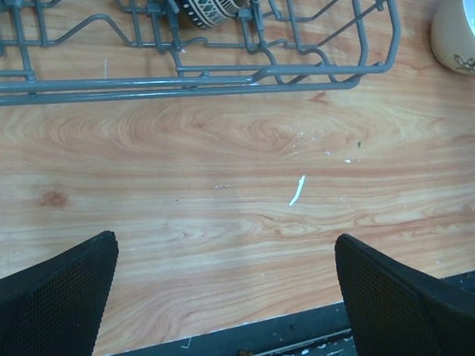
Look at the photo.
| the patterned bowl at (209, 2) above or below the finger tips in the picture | above |
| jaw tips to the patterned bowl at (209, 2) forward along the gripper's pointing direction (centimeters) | 18.5 |
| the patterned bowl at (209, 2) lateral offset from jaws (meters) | left by 0.014 |
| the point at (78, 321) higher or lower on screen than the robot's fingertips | lower |
